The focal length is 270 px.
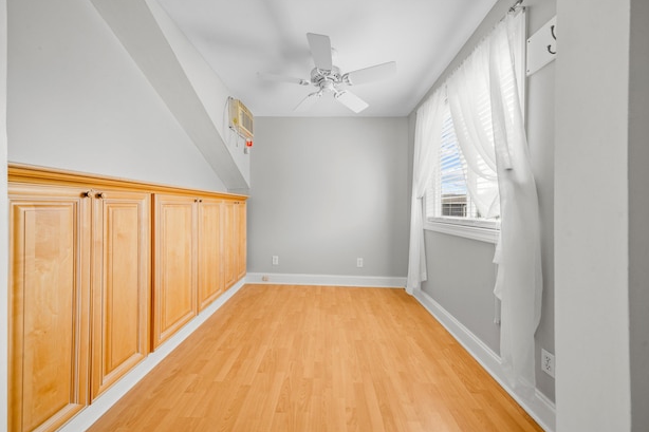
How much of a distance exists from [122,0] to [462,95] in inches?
92.1

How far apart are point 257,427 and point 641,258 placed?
1499mm

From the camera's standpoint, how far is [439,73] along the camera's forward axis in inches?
101

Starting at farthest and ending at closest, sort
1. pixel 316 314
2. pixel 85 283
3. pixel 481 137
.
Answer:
pixel 316 314
pixel 481 137
pixel 85 283

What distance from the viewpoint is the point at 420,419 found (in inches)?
51.4

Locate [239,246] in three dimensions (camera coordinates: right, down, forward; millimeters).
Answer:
(-1039, 376, 3250)

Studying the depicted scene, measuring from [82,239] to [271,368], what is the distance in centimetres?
126

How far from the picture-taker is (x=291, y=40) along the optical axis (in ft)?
6.86

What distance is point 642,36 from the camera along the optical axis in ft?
1.87

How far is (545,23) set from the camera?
4.36ft

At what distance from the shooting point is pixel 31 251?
944 mm

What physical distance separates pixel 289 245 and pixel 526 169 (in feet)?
9.44

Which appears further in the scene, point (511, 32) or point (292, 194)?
point (292, 194)

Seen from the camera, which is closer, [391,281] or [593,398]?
[593,398]

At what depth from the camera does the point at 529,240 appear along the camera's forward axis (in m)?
1.33

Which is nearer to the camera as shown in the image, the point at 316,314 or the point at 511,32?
the point at 511,32

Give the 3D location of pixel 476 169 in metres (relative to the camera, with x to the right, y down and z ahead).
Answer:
(1.02, -0.31, 1.82)

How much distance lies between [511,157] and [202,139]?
8.58ft

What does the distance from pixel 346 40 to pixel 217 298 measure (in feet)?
8.30

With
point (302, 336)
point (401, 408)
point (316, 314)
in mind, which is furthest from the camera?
point (316, 314)

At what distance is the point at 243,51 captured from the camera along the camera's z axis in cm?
226

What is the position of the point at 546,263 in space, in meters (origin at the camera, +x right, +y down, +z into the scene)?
(1.08, 0.23, 1.31)

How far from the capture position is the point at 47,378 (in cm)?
99
